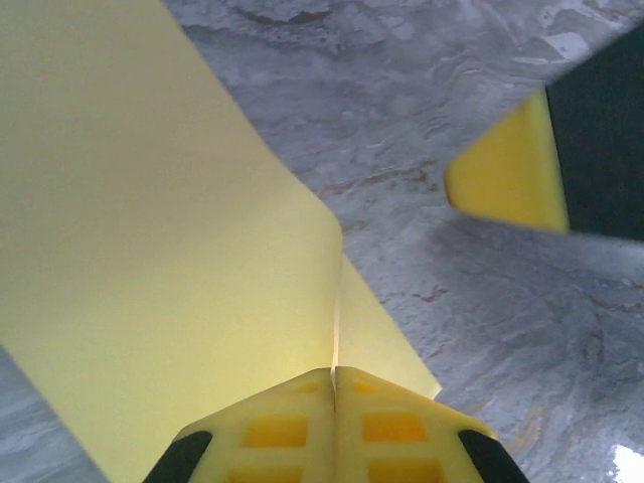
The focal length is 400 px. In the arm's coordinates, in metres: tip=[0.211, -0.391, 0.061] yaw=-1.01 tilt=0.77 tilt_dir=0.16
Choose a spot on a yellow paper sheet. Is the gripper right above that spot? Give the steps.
Yellow paper sheet: at (171, 264)
Spot straight below the gripper: (287, 376)
Offset right in the image ≈ -0.039 m
Offset up in the image ≈ 0.035 m
Image right, in the arm's axes = (cos(yaw), sin(yaw)) = (cos(-1.01), sin(-1.01)) = (0.532, -0.847)
Image up, in the arm's axes = (-sin(yaw), cos(yaw)) = (0.847, 0.532)
Move = offset right × image right + offset up × image up = -0.039 × (0.532, -0.847) + 0.035 × (0.847, 0.532) = (0.009, 0.052) m
Target = tip + move = (0.211, -0.391) + (0.009, 0.052) = (0.220, -0.339) m
Length of the move = √(0.009² + 0.052²) = 0.053 m
Lined up (within 0.02 m)? 0.053 ≥ 0.02, so no
